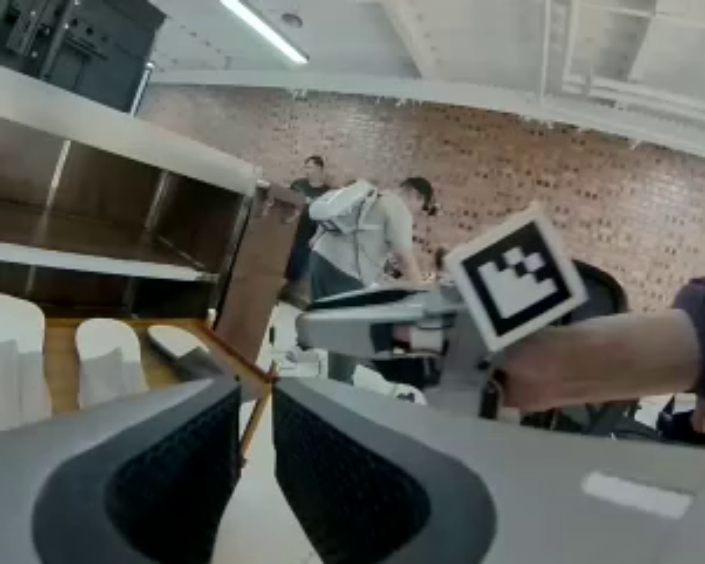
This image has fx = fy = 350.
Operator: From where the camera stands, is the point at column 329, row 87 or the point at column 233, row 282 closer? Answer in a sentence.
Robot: Between the point at column 329, row 87 and the point at column 233, row 282, the lens is nearest to the point at column 233, row 282.
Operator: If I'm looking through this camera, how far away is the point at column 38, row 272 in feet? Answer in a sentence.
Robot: The distance between the lens and the point at column 38, row 272 is 2.6 feet.
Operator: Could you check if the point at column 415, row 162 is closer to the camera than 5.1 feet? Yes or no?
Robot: No.
